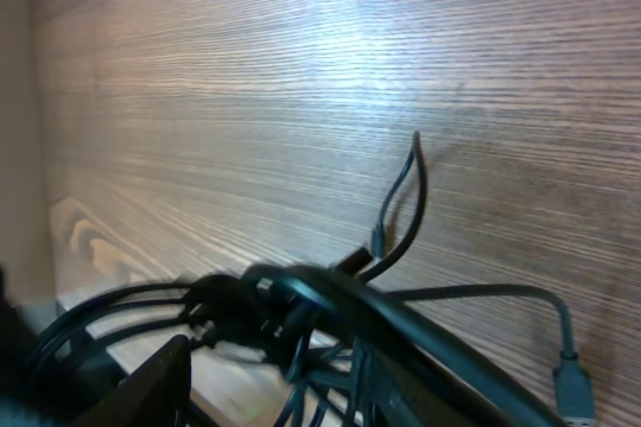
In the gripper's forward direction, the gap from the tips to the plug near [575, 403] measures 6.2 centimetres.
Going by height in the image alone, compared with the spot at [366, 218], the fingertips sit lower.
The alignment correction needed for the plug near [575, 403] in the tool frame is 14.8 centimetres right and 9.4 centimetres down.
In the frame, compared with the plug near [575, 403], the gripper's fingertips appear higher.
